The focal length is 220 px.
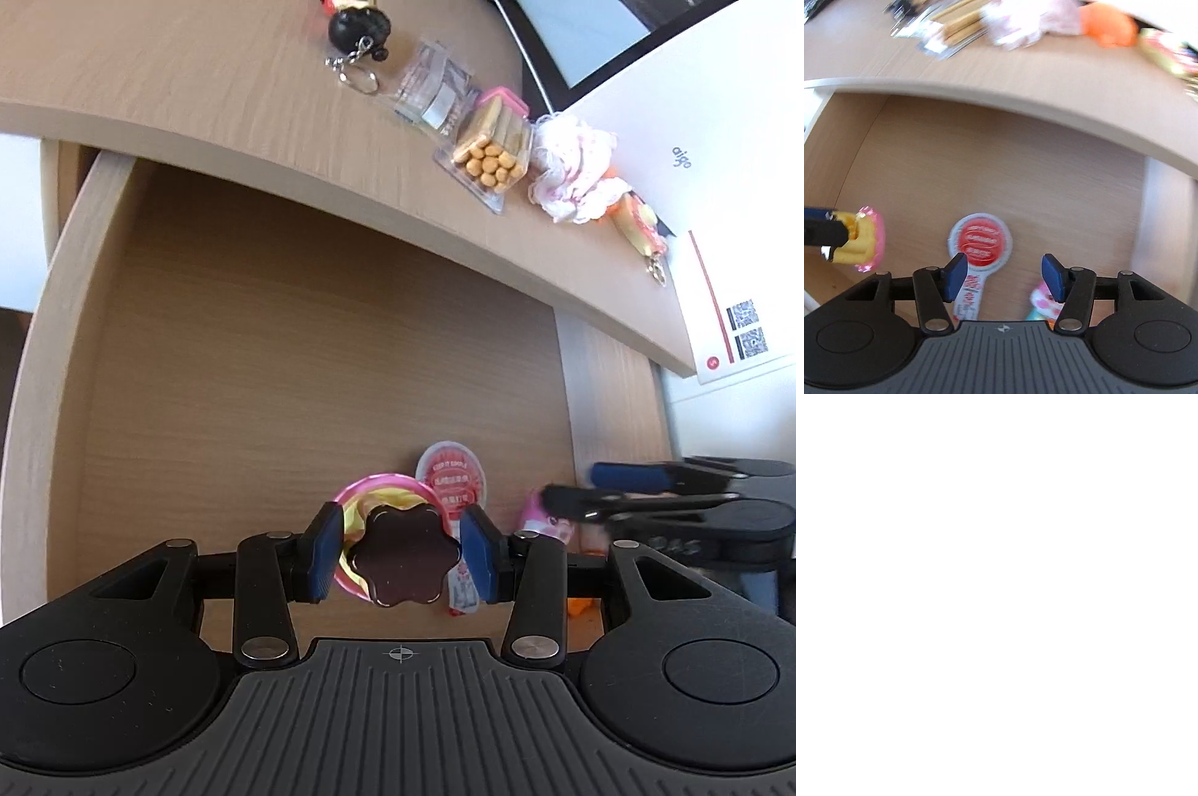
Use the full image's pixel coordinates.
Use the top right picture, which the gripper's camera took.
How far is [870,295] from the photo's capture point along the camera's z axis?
0.073 meters

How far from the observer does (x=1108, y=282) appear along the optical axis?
0.083 metres

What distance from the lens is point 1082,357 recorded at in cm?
4.3

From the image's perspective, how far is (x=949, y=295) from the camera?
93 mm

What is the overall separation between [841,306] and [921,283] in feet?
0.111

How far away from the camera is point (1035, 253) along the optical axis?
0.764ft

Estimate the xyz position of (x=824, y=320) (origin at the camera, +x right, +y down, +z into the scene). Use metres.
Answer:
(-0.053, 0.036, 0.046)

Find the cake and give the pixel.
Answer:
(863, 241)

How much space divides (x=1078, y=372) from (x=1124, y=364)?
0.46 inches

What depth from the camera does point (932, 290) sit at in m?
0.076

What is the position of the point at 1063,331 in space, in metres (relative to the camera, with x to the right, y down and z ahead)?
(0.017, 0.036, 0.053)

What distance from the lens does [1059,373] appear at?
0.038 meters

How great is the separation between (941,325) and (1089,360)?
0.040 meters

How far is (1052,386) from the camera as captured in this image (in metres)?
0.034
